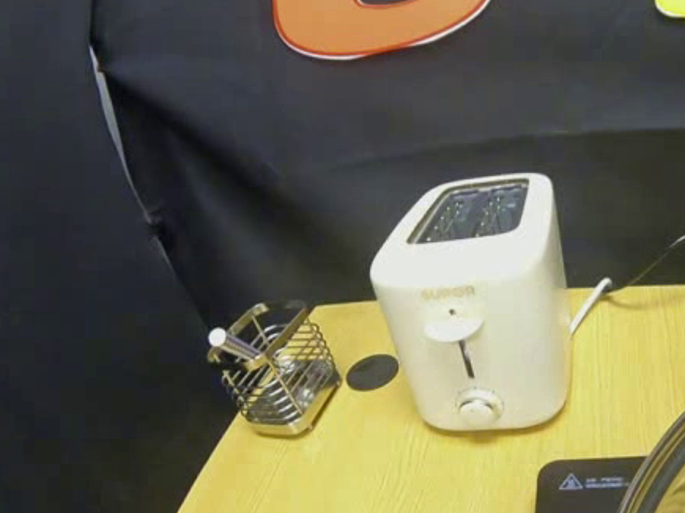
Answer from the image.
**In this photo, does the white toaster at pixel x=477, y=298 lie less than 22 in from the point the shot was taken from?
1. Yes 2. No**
1.

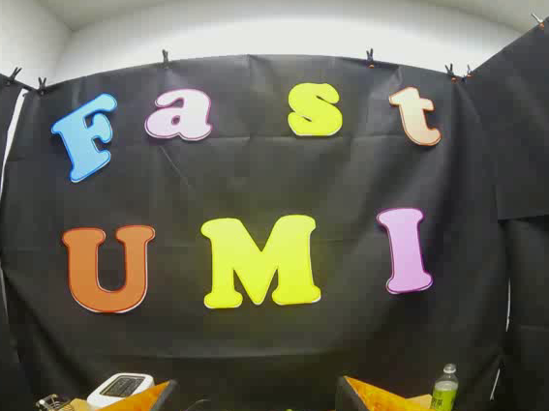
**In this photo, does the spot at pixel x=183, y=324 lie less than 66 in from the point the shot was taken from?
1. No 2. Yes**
2.

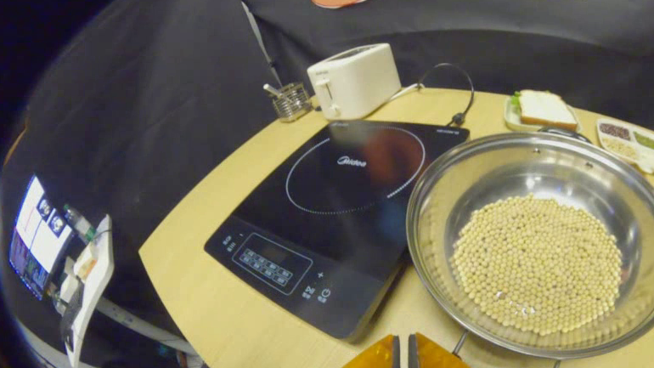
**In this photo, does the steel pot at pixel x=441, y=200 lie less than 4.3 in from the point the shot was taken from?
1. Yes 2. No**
2.

